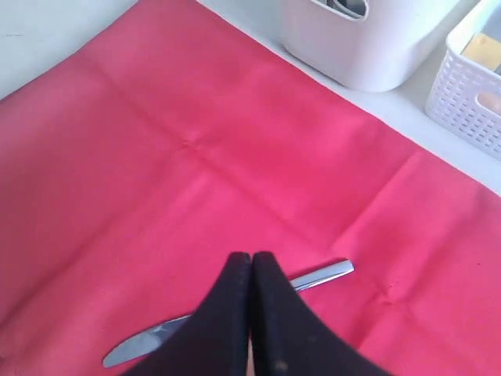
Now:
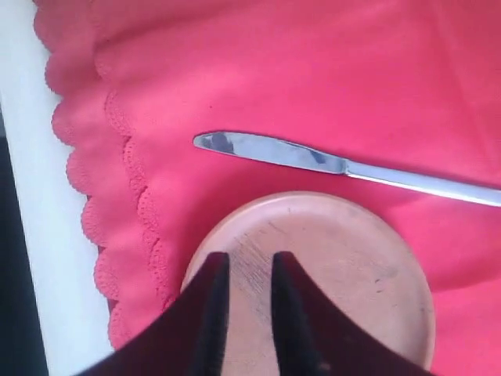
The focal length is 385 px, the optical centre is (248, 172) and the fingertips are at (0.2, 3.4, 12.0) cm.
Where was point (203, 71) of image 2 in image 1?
[88, 302]
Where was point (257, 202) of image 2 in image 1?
out of view
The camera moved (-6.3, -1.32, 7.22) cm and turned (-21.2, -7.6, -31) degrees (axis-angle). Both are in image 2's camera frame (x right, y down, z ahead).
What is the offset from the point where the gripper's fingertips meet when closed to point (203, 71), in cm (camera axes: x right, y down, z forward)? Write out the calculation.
Match in image 1: (88, 302)
Lens distortion: small
With the camera's turn undone = (88, 302) rotated by (21.2, 7.6, 31) degrees = (141, 78)
Parallax in x = 141 - 203 = -62 px
Pixels from centre = 141 - 248 = -107 px
Depth = (focal length · move right - pixels from centre · move ahead) / parallax = (385 · (-6.3) - (-107) · 7.22) / (-62) = (-2425.5 - (-772.54)) / (-62) = -1652.96 / (-62) = 26.7 cm
Right of the camera = (x - centre x) · depth / focal length = (203 - 248) · 26.7 / 385 = -3.1 cm
Down from the camera = (y - centre y) · depth / focal length = (71 - 172) · 26.7 / 385 = -7.0 cm
Offset = (right, down, depth) - fingertips = (-3.1, -7.0, 26.7) - (0.2, 3.4, 12.0) = (-3.3, -10.4, 14.7) cm
Would the fingertips close on that exact spot? no
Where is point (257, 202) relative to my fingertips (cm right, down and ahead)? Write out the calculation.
Match in image 1: out of view, so can't triangulate
Estimated depth ≈ 23.5 cm
Right of the camera = (x - centre x) · depth / focal length = (257 - 248) · 23.5 / 385 = 0.5 cm
Down from the camera = (y - centre y) · depth / focal length = (202 - 172) · 23.5 / 385 = 1.8 cm
Offset = (right, down, depth) - fingertips = (0.5, 1.8, 23.5) - (0.2, 3.4, 12.0) = (0.3, -1.6, 11.5) cm
Would the fingertips close on that exact spot? no
